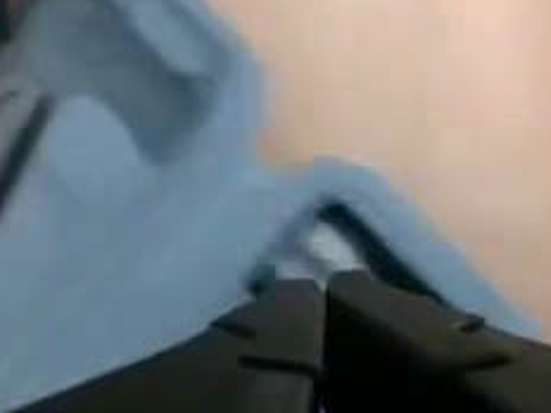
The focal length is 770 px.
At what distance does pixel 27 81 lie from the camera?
0.149m

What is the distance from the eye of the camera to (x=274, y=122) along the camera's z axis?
0.542 ft

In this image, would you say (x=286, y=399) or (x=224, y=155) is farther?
(x=224, y=155)

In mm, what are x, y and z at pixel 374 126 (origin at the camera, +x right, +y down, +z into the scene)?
(21, -17, 167)

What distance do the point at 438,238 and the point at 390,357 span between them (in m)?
0.096

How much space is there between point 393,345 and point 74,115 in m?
0.096

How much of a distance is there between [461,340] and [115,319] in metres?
0.090

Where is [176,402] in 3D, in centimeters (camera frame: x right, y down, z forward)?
(-0.7, 1.4, 5.6)

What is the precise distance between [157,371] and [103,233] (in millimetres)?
88

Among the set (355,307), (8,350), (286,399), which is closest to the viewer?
(286,399)

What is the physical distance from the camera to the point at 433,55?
0.553ft

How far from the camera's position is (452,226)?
0.168 metres

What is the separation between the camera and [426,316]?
0.082 m

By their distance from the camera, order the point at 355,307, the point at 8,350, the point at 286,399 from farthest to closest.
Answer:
1. the point at 8,350
2. the point at 355,307
3. the point at 286,399

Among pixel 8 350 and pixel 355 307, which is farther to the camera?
pixel 8 350

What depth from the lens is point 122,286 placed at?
148 millimetres

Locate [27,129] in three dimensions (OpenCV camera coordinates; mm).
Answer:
(-49, -15, 148)

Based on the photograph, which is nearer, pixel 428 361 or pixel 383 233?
pixel 428 361

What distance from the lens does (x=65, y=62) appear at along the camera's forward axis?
0.154m

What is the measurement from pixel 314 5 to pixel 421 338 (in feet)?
0.356

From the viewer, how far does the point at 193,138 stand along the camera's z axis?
0.151 meters

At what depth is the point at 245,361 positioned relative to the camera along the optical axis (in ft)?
0.226

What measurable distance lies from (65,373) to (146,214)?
0.034 metres
